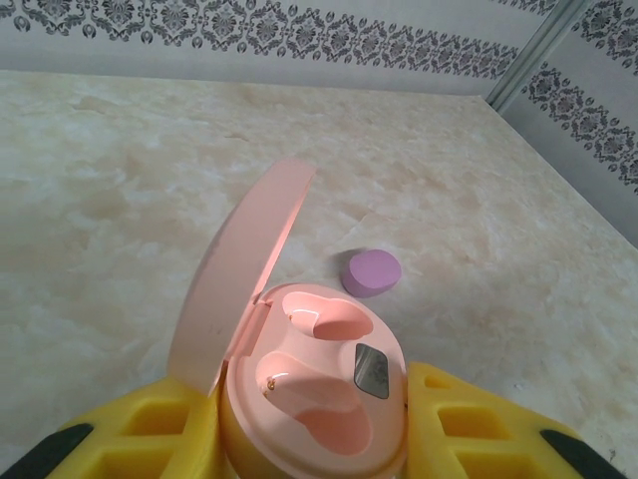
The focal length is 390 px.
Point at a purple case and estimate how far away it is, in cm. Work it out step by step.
Location: (372, 272)
Opposite edges: (340, 273), (401, 273)
Apparent span = 401 - 340 = 61 px
True span ~ 6.1 cm
Distance from the camera = focal length * true span / apparent span = 390 * 6.1 / 61 = 39.0 cm
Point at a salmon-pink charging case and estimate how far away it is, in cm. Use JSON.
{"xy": [319, 379], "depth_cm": 8.3}
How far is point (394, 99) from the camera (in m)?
0.68
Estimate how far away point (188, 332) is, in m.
0.07
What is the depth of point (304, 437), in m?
0.07
